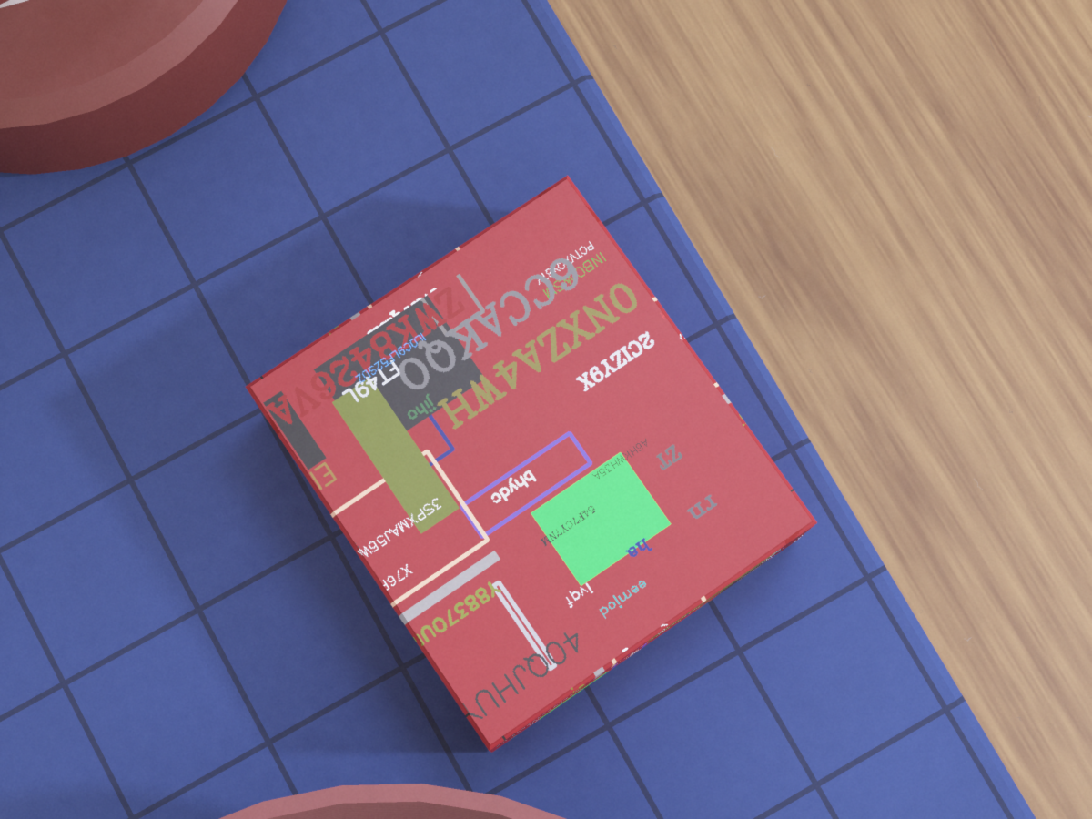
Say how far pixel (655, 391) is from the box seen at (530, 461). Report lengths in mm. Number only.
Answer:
27
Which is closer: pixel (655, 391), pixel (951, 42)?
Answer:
pixel (655, 391)
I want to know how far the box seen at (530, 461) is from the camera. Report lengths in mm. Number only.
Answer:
341
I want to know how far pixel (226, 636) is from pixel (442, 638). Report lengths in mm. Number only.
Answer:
52
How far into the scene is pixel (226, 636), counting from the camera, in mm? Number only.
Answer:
363
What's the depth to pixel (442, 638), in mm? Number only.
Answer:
335
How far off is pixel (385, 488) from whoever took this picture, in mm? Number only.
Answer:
340
